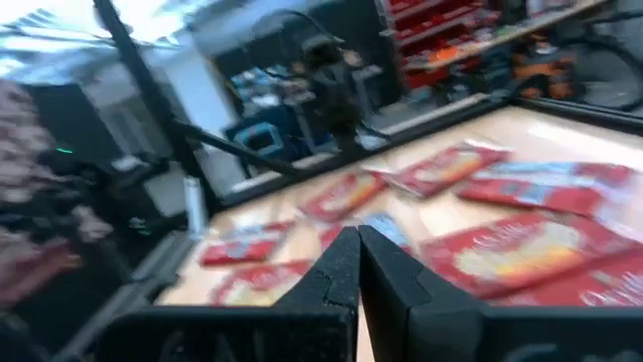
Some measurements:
<question>camera to the surface at (628, 66) longer than camera to the red bags at (513, 250)? (Y/N)</question>
<answer>Y</answer>
<question>camera to the surface at (390, 234) longer than camera to the surface at (42, 66)? (Y/N)</question>
<answer>N</answer>
<question>camera to the surface at (572, 35) longer than camera to the surface at (329, 171)? (Y/N)</question>
<answer>Y</answer>
<question>camera to the surface at (356, 25) longer than camera to the surface at (280, 182)? (Y/N)</question>
<answer>Y</answer>
<question>How far from the red bags at (513, 250) is the surface at (42, 66)? A rough figure will do.</question>
<answer>That's roughly 4.1 m.</answer>
